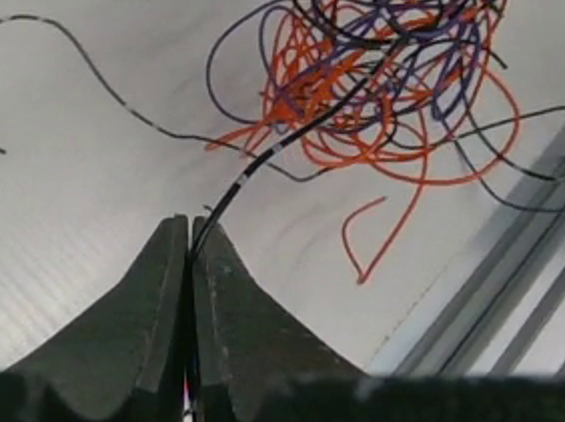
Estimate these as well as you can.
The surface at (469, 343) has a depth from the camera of 41.9 centimeters.
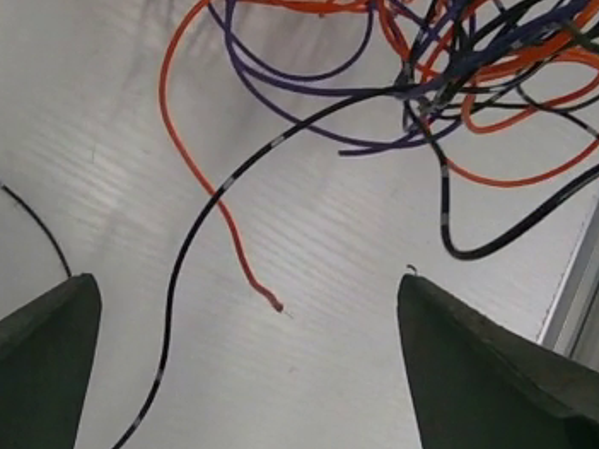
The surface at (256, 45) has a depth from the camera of 25.1 centimeters.
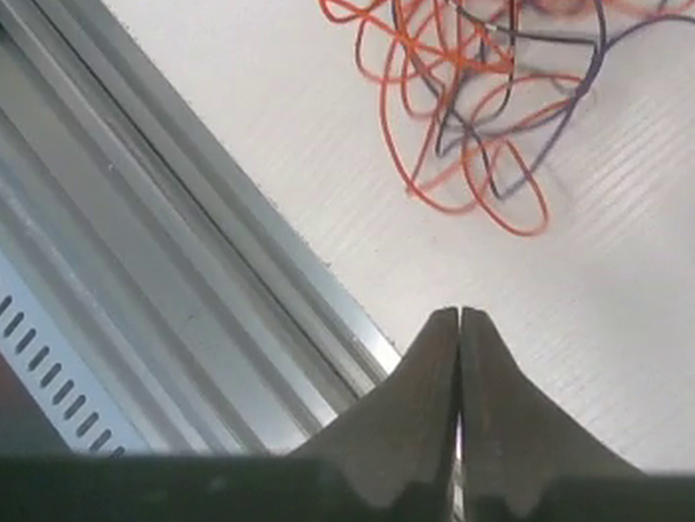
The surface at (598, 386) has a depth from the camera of 30.1 centimeters.
